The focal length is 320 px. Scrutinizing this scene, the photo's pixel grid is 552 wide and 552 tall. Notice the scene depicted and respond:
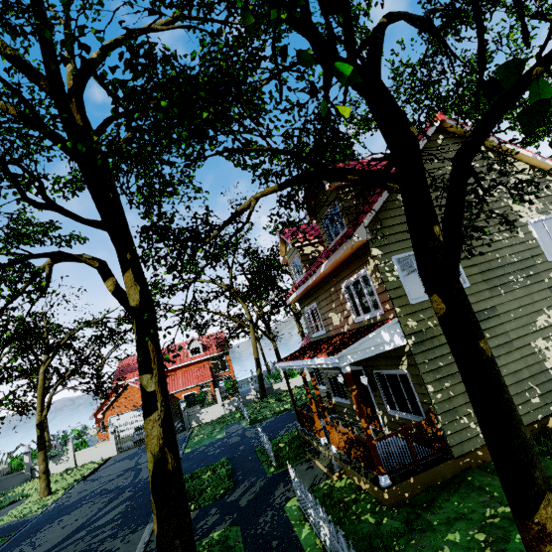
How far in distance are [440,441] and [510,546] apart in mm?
2820

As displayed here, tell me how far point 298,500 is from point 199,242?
7380 millimetres

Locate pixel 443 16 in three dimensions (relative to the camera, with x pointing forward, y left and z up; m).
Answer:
(8.77, -4.56, 7.10)

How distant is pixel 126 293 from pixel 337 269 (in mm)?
6814

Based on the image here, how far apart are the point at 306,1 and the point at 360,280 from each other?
6.90m

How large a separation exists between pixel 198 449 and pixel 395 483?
15.3 m

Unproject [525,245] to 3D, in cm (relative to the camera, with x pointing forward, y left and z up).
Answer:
(995, -763, 93)

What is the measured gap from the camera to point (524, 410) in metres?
8.39

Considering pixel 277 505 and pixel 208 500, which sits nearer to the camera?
pixel 277 505

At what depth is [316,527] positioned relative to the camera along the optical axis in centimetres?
708

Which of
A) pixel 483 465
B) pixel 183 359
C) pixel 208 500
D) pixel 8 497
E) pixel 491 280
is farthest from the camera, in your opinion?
pixel 183 359

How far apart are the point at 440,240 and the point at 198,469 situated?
15973 millimetres

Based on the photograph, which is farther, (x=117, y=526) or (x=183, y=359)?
(x=183, y=359)

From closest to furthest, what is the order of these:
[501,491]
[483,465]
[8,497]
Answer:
1. [501,491]
2. [483,465]
3. [8,497]

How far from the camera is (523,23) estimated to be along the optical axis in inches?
42.9

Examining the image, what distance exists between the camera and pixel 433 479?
24.7 feet

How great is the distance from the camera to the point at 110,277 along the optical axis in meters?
9.08

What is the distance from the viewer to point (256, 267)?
3220 centimetres

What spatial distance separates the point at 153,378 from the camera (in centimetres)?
777

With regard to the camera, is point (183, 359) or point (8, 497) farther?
point (183, 359)

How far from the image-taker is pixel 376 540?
6.32 meters

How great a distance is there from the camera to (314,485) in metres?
9.48

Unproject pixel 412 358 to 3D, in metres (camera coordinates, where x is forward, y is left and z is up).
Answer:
(8.32, -3.51, -2.14)
